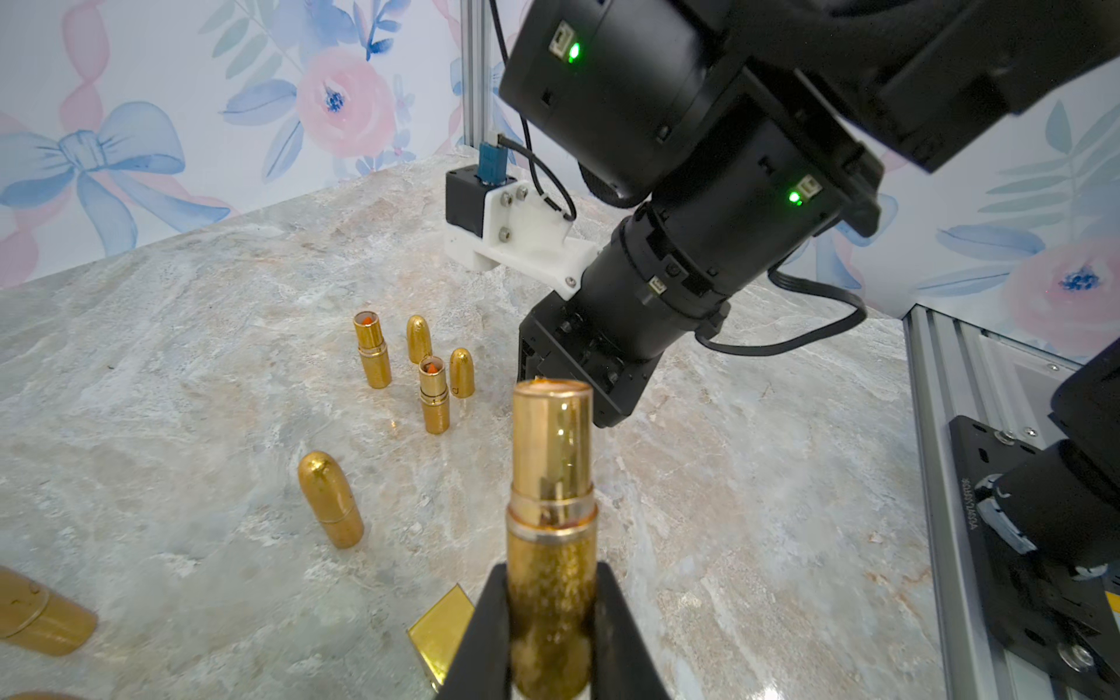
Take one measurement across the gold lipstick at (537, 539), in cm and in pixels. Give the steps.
Real size ≈ 1.6 cm
Endpoints: (507, 539), (595, 539)
Size in the image = 595 - 507 = 88 px
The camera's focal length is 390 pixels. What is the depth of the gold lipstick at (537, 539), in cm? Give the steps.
Distance = focal length * real size / size in the image = 390 * 1.6 / 88 = 7.1 cm
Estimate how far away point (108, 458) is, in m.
0.247
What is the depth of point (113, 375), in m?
0.288
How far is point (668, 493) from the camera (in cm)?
27.9
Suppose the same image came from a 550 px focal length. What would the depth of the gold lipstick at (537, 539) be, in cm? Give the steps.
Distance = focal length * real size / size in the image = 550 * 1.6 / 88 = 10.0 cm
